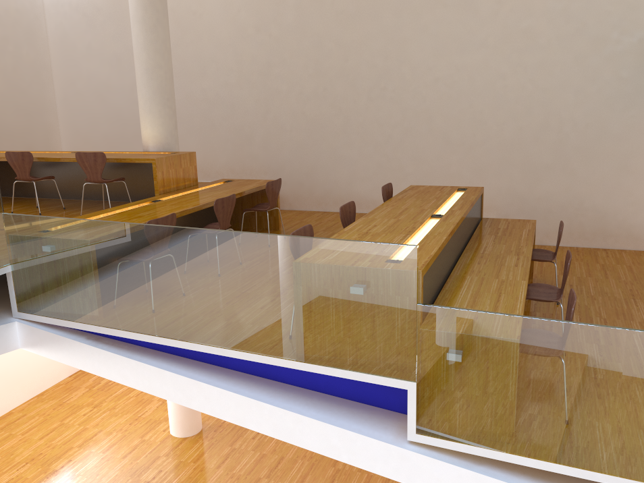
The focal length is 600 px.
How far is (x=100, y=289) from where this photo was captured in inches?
164

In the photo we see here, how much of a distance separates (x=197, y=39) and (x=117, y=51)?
4.56 ft

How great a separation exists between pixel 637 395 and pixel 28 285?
4054mm

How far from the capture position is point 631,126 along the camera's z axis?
22.3 feet

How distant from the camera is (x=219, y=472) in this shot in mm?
7163

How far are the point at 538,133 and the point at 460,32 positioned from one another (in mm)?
1532

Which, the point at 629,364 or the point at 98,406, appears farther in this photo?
the point at 98,406

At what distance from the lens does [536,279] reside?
606cm

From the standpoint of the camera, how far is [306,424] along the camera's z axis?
359cm

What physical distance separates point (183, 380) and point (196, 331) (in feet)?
1.16

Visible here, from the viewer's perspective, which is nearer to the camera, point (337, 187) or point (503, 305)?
point (503, 305)

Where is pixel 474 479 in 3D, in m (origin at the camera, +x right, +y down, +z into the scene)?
(0.81, 1.27, 3.19)

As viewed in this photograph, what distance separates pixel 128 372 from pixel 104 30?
6.57 m

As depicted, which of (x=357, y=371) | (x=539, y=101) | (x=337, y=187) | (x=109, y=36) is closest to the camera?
(x=357, y=371)

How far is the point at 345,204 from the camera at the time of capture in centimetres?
485

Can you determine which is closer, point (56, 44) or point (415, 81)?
point (415, 81)

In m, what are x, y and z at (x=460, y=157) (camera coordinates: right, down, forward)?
(1.74, -1.06, 7.54)

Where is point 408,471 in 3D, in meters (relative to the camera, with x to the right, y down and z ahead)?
(0.48, 1.29, 3.36)

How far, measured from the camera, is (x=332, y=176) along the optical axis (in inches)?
323

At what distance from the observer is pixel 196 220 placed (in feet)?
22.4

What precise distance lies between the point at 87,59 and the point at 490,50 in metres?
5.98

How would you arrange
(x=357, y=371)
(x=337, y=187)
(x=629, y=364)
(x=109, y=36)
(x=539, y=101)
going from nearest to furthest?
1. (x=629, y=364)
2. (x=357, y=371)
3. (x=539, y=101)
4. (x=337, y=187)
5. (x=109, y=36)

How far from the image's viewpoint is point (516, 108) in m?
7.18
